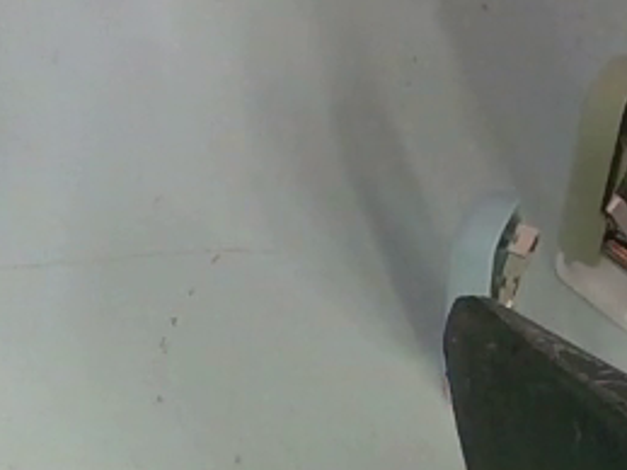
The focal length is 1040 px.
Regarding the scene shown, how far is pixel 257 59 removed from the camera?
0.51 m

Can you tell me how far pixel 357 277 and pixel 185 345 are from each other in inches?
3.33

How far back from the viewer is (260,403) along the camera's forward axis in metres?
0.43

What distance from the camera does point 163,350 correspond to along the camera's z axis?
1.414 ft

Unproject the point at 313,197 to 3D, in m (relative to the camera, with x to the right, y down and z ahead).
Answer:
(-0.002, -0.017, 0.483)

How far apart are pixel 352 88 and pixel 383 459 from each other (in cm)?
18.2

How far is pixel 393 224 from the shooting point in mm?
486

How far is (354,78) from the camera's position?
519 mm

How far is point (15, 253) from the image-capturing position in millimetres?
433

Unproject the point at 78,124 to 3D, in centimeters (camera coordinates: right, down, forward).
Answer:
(-10.9, -5.1, 46.9)

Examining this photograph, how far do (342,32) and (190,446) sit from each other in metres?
0.23

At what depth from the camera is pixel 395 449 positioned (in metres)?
0.44

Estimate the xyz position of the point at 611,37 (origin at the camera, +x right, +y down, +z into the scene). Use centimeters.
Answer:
(15.4, -10.5, 57.5)

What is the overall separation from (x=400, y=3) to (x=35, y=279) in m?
0.24

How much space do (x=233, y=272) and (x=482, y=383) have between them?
322 mm

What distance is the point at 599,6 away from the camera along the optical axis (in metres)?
0.58

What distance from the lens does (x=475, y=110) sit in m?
0.53
